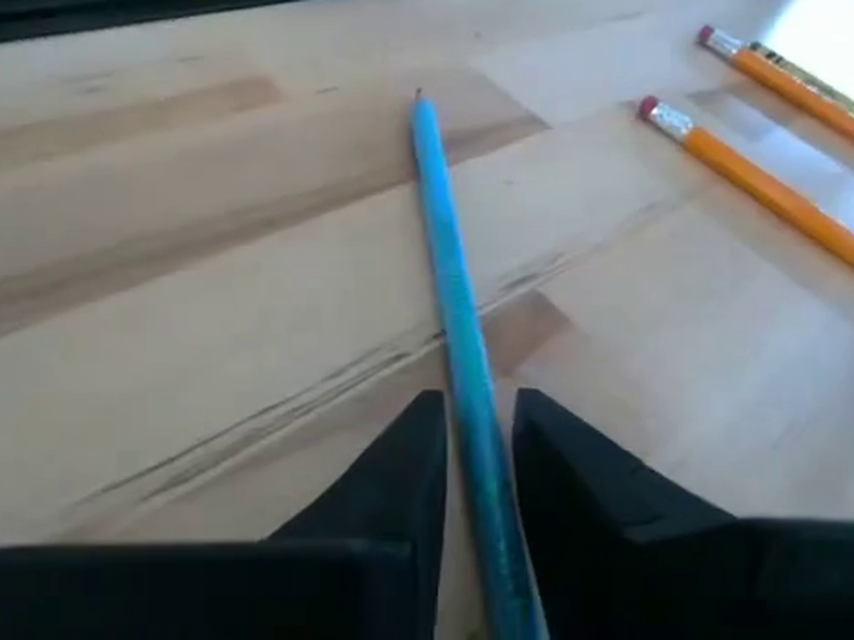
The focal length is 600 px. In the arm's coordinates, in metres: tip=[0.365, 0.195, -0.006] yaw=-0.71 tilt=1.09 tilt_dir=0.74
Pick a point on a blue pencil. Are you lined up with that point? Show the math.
Blue pencil: pixel (511, 597)
Going straight down, the gripper lands at: (473, 424)
Error right in the image ≈ 0.006 m
Error up in the image ≈ -0.029 m
Image right, in the arm's axes = (cos(yaw), sin(yaw)) = (cos(-0.71), sin(-0.71)) = (0.758, -0.652)
Image up, in the arm's axes = (-sin(yaw), cos(yaw)) = (0.652, 0.758)
Move = error right × image right + error up × image up = 0.006 × (0.758, -0.652) + (-0.029) × (0.652, 0.758) = (-0.014, -0.026) m
New position = tip + move = (0.365, 0.195) + (-0.014, -0.026) = (0.351, 0.169) m
Length of the move = √((-0.014)² + (-0.026)²) = 0.030 m
Lined up (within 0.02 m)? 0.030 ≥ 0.02, so no
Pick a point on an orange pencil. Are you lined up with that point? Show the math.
Orange pencil: pixel (800, 212)
Going straight down, the gripper lands at: (473, 424)
Error right in the image ≈ 0.105 m
Error up in the image ≈ 0.082 m
Image right, in the arm's axes = (cos(yaw), sin(yaw)) = (cos(-0.71), sin(-0.71)) = (0.758, -0.652)
Image up, in the arm's axes = (-sin(yaw), cos(yaw)) = (0.652, 0.758)
Move = error right × image right + error up × image up = 0.105 × (0.758, -0.652) + 0.082 × (0.652, 0.758) = (0.133, -0.006) m
New position = tip + move = (0.365, 0.195) + (0.133, -0.006) = (0.498, 0.189) m
Length of the move = √(0.133² + (-0.006)²) = 0.133 m
Lined up (within 0.02 m)? 0.133 ≥ 0.02, so no
